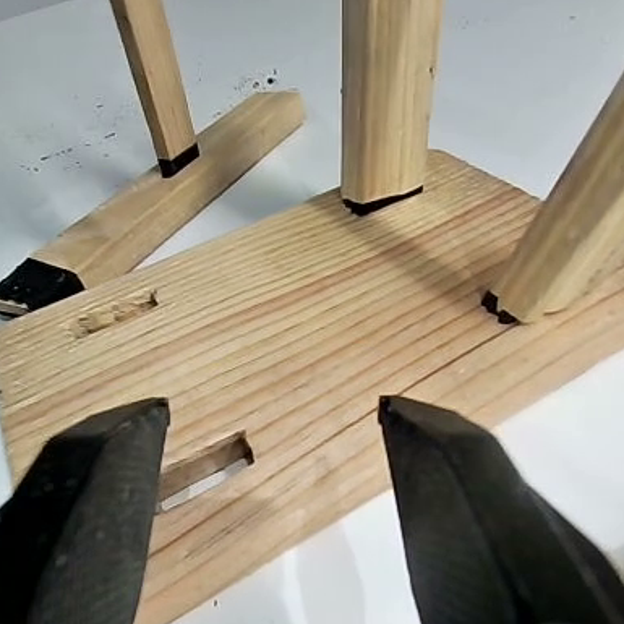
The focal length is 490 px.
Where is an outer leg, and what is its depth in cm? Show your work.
Position in the image: (140, 0)
Opposite edges: (132, 71), (176, 59)
Size in pixels = √((176 - 132)² + (71 - 59)²) = 46 px
Actual size ≈ 2.3 cm
Distance = focal length · actual size / size in pixels = 490 · 2.3 / 46 = 24.5 cm
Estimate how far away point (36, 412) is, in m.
0.165
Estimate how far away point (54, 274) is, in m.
0.234
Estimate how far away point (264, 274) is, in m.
0.198
